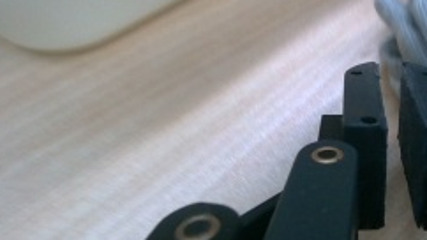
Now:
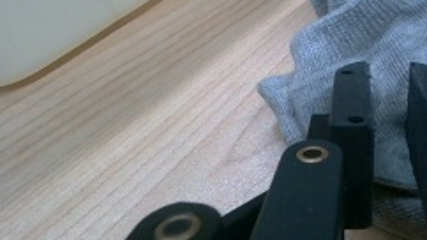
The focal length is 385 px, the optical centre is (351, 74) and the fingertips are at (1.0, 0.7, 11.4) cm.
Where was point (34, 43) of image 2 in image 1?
[110, 8]
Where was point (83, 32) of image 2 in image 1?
[155, 3]
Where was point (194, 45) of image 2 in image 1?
[265, 28]
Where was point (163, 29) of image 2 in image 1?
[232, 8]
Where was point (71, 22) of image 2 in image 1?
out of view
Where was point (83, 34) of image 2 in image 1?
[155, 5]
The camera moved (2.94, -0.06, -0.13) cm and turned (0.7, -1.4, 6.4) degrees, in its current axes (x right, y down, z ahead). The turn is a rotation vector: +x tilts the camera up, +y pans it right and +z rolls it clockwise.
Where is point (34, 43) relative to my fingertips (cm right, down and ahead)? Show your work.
In image 1: (110, 8)
Lens distortion: small
Without the rotation = (110, 8) rotated by (-0.7, 1.4, -6.4) degrees = (118, 40)
Shift in x = 118 - 34 = 84 px
Pixels from centre = 118 - 351 = -233 px
Depth = (focal length · move right - pixels from centre · move ahead) / shift = (385 · 2.94 - (-233) · (-0.13)) / 84 = (1131.9 - 30.29) / 84 = 1101.61 / 84 = 13.1 cm
Right of the camera = (x - centre x) · depth / focal length = (34 - 351) · 13.1 / 385 = -10.8 cm
Down from the camera = (y - centre y) · depth / focal length = (43 - 74) · 13.1 / 385 = -1.1 cm
From the fingertips = (right, down, depth) - fingertips = (-10.8, -1.1, 13.1) - (1.0, 0.7, 11.4) = (-11.8, -1.8, 1.7) cm
Between the fingers? no
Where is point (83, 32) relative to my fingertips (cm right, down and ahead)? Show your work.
In image 1: (155, 3)
Lens distortion: small
Without the rotation = (155, 3) rotated by (-0.7, 1.4, -6.4) degrees = (161, 30)
Shift in x = 161 - 83 = 78 px
Pixels from centre = 161 - 351 = -190 px
Depth = (focal length · move right - pixels from centre · move ahead) / shift = (385 · 2.94 - (-190) · (-0.13)) / 78 = (1131.9 - 24.7) / 78 = 1107.2 / 78 = 14.2 cm
Right of the camera = (x - centre x) · depth / focal length = (83 - 351) · 14.2 / 385 = -9.9 cm
Down from the camera = (y - centre y) · depth / focal length = (32 - 74) · 14.2 / 385 = -1.5 cm
From the fingertips = (right, down, depth) - fingertips = (-9.9, -1.5, 14.2) - (1.0, 0.7, 11.4) = (-10.9, -2.2, 2.8) cm
Between the fingers? no
